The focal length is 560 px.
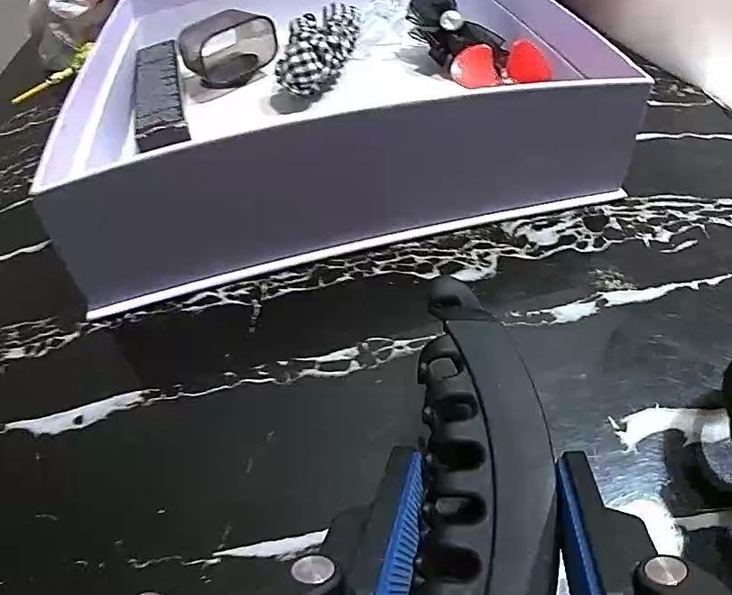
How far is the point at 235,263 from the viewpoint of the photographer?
195 millimetres

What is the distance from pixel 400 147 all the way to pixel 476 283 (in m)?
0.054

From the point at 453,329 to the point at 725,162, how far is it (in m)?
0.206

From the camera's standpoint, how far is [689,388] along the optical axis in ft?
0.509

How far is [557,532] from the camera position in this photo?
9.7 centimetres

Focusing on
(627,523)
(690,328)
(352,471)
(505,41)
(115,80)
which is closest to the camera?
(627,523)

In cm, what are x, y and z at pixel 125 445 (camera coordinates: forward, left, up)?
(15.9, 7.7, -4.4)

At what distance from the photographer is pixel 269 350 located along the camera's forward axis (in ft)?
0.584

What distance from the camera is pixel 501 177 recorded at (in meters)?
0.196

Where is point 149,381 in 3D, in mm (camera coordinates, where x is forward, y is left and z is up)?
(174, 73, -27)

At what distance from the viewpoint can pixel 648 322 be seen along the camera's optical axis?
174mm

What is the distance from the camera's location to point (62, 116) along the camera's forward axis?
0.597ft

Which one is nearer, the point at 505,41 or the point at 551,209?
the point at 551,209

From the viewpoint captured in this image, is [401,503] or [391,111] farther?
[391,111]

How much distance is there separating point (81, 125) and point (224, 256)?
3.63 inches

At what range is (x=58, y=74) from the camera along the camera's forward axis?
12.71 inches

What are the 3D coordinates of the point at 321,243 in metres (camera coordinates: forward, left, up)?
(0.199, 0.016, 0.019)

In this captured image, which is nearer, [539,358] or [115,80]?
[539,358]

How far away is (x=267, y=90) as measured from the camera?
0.285 metres

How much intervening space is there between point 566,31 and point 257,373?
0.199m

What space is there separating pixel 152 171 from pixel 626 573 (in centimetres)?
15.9

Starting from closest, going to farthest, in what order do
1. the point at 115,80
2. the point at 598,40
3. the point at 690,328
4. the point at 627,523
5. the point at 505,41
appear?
the point at 627,523, the point at 690,328, the point at 598,40, the point at 115,80, the point at 505,41

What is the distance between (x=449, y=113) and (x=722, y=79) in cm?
22.8
